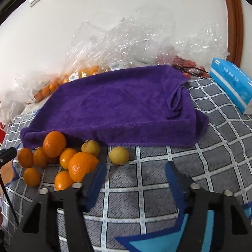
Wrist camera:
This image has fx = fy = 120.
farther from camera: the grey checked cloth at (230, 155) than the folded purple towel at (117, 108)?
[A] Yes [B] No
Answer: [B] No
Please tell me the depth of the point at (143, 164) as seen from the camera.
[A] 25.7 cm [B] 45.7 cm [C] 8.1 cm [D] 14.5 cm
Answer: [D] 14.5 cm
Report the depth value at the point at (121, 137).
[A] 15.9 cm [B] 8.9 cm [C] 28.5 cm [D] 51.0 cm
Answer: [A] 15.9 cm
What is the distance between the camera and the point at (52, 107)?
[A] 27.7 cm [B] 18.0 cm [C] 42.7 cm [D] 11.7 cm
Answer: [A] 27.7 cm
